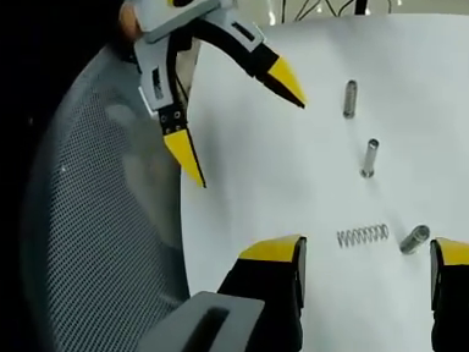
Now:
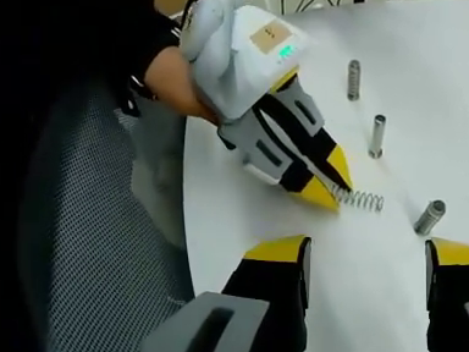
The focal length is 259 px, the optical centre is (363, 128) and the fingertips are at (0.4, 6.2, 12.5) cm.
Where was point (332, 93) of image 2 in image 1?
[329, 107]
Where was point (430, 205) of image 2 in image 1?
[415, 230]
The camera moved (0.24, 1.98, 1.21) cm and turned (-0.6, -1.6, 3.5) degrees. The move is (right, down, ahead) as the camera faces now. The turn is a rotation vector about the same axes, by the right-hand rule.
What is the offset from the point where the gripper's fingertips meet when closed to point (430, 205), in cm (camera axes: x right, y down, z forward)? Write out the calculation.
Same point in image 1: (415, 230)
Lens distortion: too large to triangulate
Depth ~ 20.5 cm
Right of the camera ~ 5.6 cm
Down from the camera ~ 6.4 cm
Offset = (right, down, depth) - fingertips = (5.6, 6.4, 20.5) - (0.4, 6.2, 12.5) = (5.2, 0.2, 8.0) cm
Between the fingers? no
